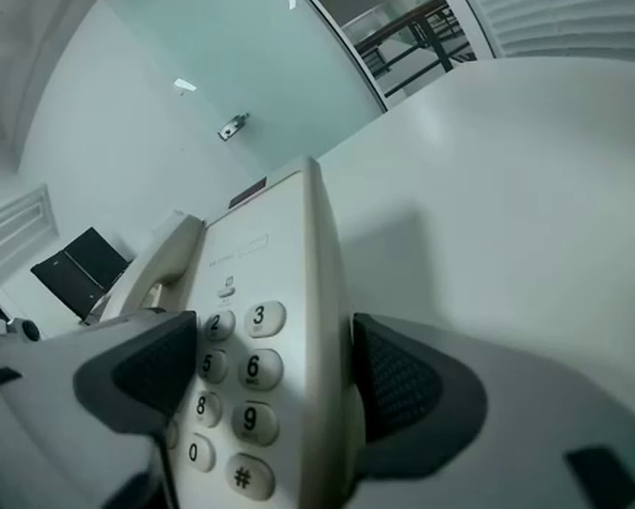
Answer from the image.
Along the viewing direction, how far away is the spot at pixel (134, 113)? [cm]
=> 90.3 cm
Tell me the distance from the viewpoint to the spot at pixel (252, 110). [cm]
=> 101.5 cm
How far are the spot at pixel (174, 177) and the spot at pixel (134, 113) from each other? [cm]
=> 52.1 cm
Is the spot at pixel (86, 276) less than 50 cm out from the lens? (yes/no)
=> no
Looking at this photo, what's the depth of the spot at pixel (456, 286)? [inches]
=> 5.4 in
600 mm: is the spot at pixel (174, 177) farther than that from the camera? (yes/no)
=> yes
